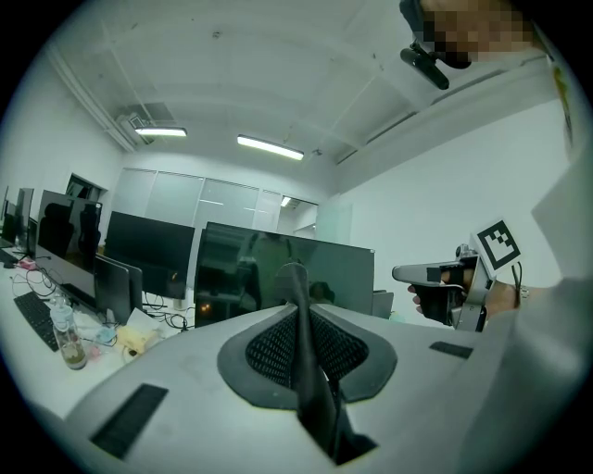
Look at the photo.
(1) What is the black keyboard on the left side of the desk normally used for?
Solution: It is used for typing text and commands into a computer.
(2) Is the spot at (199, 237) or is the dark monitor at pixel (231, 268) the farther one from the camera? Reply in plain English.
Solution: From the camera's viewpoint, the farther of the spot at (199, 237) and the dark monitor at pixel (231, 268) is the spot at (199, 237).
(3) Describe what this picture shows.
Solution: A fisheye view over a pale gripper shows a row of dark monitors on a cluttered white desk, with another device bearing a black-and-white square marker at a person's hand on the right.
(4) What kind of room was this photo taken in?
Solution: An office or computer workspace
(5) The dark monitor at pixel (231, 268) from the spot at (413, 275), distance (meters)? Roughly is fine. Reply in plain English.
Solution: As the crow flies, the dark monitor at pixel (231, 268) to the spot at (413, 275) is 0.4 m.
